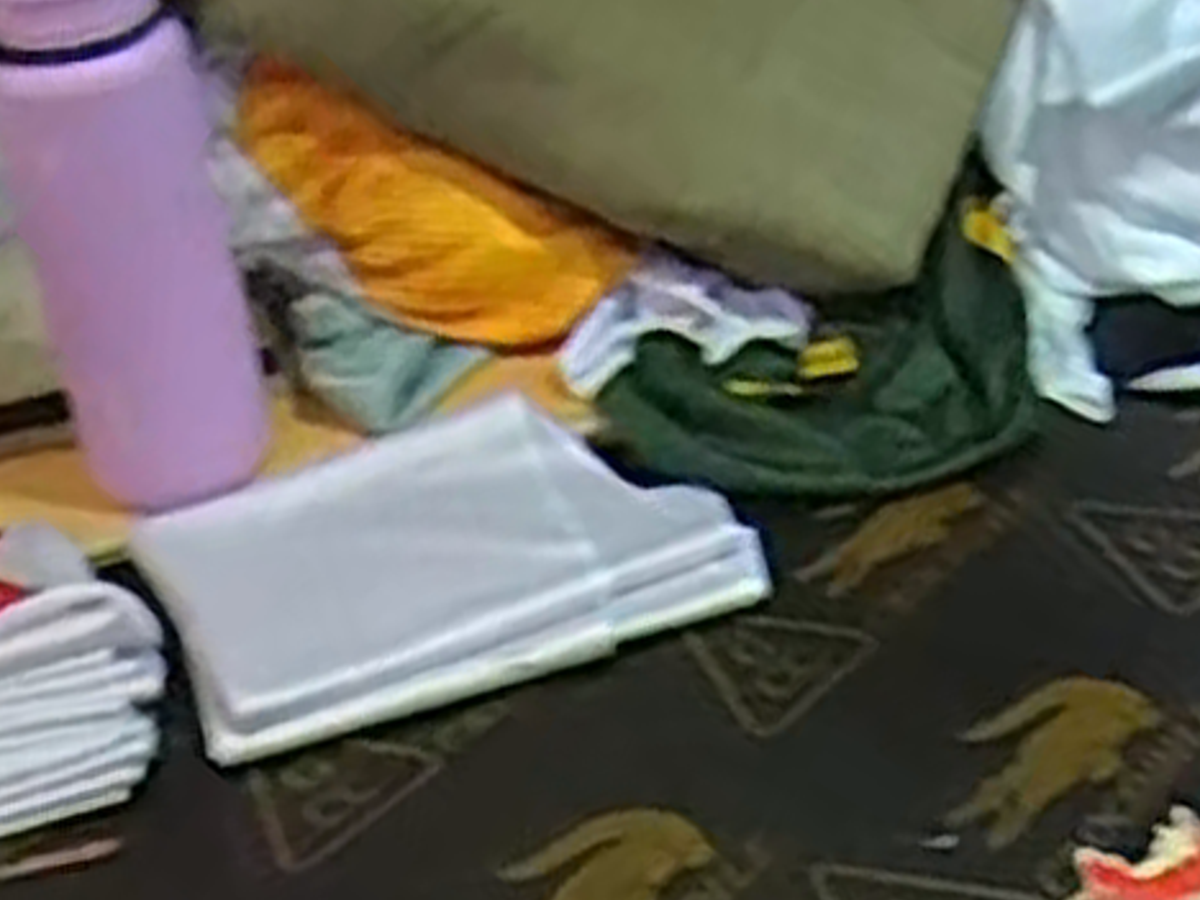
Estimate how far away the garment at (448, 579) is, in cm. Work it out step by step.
Edges: (199, 721), (756, 531)
Real size ≈ 27.9 cm
Apparent size = √((756 - 199)² + (721 - 531)²) = 589 px
Focal length ≈ 2000 px
Depth = focal length × real size / apparent size = 2000 × 27.9 / 589 = 94.7 cm
